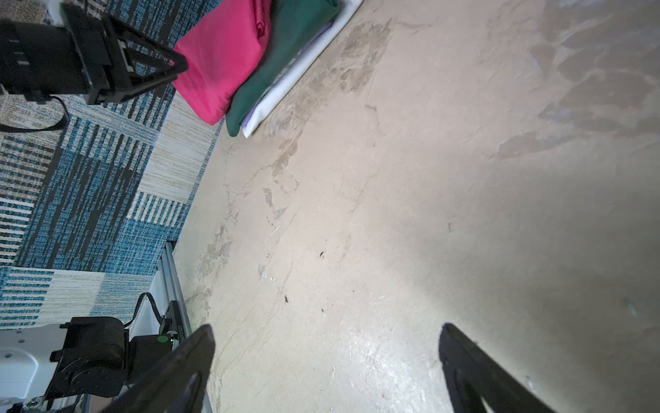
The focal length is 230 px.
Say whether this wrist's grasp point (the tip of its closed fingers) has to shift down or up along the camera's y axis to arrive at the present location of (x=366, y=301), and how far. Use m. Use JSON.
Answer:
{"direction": "down", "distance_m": 0.021}

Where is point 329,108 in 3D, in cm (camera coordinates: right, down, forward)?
(0.4, -10.8, 27.8)

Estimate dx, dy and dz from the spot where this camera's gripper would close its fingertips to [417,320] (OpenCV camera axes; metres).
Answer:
(0.062, 0.022, 0.060)

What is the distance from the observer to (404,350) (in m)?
0.155

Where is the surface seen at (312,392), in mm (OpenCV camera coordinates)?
(-12, 149, 196)

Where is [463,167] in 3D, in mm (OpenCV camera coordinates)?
(94, -24, 158)

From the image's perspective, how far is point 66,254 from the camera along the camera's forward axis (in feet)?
1.681

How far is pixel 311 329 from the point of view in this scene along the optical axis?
0.213 m

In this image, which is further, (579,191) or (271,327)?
(271,327)

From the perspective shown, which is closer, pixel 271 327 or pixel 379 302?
pixel 379 302

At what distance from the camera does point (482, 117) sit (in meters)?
0.158

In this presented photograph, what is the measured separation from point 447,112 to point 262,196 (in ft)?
0.824

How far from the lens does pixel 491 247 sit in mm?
137

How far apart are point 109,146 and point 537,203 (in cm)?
70.2

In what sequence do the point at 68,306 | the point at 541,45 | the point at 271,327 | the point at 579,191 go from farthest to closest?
the point at 68,306 → the point at 271,327 → the point at 541,45 → the point at 579,191

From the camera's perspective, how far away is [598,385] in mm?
99

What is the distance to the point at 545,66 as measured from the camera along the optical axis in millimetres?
140

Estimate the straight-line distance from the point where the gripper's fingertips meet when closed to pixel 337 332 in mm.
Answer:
111

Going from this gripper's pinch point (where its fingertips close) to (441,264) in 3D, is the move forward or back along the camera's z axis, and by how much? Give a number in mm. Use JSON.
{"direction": "forward", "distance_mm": 58}

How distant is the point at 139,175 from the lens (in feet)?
1.787

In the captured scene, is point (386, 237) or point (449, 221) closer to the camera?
point (449, 221)

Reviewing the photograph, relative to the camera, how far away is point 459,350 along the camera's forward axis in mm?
79

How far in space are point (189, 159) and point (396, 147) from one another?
1.887 ft

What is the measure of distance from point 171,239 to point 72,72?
1.592 feet

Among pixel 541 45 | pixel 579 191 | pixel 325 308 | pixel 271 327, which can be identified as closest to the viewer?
pixel 579 191

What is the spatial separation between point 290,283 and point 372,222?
0.371ft

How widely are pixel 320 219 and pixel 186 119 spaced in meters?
0.510
